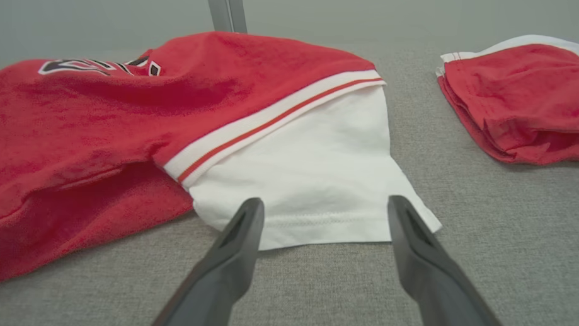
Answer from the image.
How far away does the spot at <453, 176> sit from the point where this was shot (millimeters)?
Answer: 206
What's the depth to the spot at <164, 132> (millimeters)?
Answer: 189
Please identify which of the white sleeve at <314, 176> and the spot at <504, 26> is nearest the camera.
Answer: white sleeve at <314, 176>
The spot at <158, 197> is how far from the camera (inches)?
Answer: 7.3
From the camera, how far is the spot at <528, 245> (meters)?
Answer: 0.166
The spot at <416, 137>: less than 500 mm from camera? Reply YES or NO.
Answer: YES
